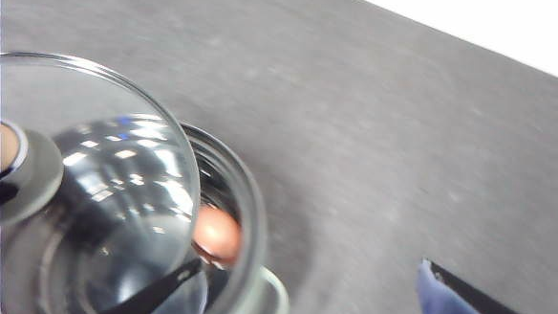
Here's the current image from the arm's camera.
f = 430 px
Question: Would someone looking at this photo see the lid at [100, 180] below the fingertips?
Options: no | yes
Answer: no

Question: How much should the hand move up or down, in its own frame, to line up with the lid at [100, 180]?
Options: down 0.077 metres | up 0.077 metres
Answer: down 0.077 metres

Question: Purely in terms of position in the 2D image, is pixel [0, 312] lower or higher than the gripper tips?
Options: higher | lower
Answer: lower

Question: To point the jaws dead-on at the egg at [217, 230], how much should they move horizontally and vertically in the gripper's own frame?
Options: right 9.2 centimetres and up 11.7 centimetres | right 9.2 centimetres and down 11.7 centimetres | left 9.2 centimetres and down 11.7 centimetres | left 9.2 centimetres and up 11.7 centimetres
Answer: left 9.2 centimetres and down 11.7 centimetres

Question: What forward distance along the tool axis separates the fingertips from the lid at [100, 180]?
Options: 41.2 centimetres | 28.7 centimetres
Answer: 28.7 centimetres

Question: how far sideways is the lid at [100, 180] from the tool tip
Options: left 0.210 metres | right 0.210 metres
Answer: left 0.210 metres

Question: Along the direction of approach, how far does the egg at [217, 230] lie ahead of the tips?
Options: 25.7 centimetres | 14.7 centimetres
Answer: 25.7 centimetres

